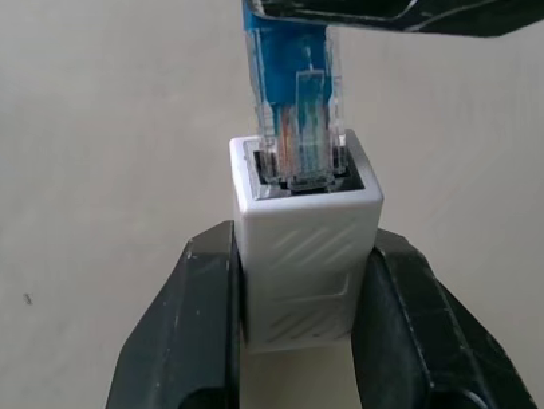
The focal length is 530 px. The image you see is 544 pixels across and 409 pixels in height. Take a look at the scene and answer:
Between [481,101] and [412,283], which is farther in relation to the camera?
[481,101]

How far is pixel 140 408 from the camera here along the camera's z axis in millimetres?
59

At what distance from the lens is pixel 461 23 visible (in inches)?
2.52

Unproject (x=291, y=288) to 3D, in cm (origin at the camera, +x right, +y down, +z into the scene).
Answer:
(0.3, 1.3, 8.2)

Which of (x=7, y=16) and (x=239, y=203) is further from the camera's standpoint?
(x=7, y=16)

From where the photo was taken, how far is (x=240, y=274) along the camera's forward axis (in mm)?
82

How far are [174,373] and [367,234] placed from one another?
0.03m

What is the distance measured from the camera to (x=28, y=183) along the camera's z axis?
105mm

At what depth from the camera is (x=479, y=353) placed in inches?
2.55

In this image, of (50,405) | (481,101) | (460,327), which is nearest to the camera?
(460,327)

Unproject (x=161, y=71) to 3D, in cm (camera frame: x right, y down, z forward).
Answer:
(-2.5, -3.0, 11.9)

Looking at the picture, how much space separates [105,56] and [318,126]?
0.07 metres

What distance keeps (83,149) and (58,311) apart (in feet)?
0.11

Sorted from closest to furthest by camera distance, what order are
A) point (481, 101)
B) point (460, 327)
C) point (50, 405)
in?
point (460, 327)
point (50, 405)
point (481, 101)

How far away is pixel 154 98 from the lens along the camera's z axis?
0.383ft

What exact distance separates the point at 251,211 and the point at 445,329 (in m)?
0.03

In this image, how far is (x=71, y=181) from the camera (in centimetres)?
10.7

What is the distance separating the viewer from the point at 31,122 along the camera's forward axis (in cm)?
10.9

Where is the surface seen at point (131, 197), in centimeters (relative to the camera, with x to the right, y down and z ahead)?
(-2.9, -0.1, 10.8)

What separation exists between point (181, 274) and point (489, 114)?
0.320 ft

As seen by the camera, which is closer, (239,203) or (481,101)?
(239,203)

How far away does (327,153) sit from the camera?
0.08m
